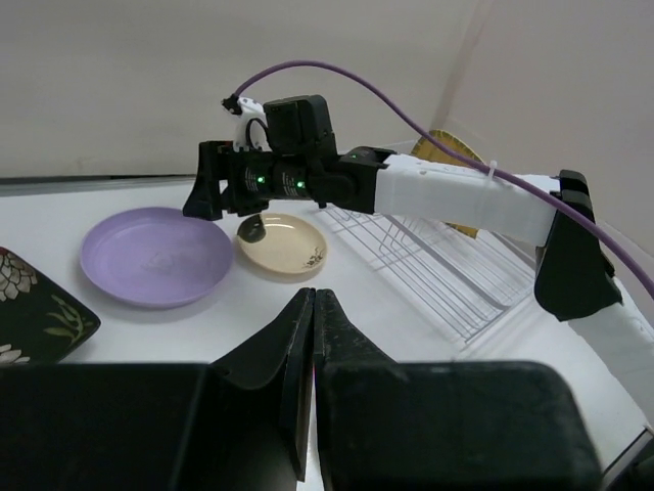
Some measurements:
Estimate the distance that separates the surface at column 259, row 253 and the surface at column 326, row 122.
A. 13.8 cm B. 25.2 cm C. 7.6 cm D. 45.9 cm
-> B.
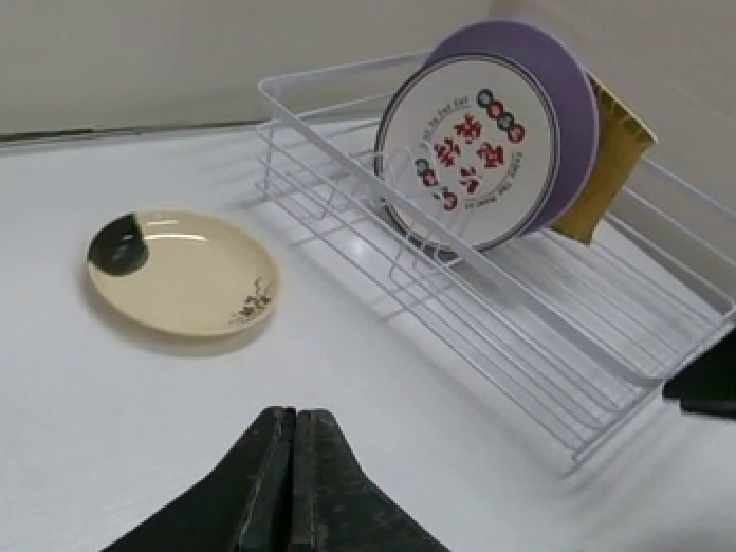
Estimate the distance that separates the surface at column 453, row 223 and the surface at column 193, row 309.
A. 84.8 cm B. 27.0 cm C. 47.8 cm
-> B.
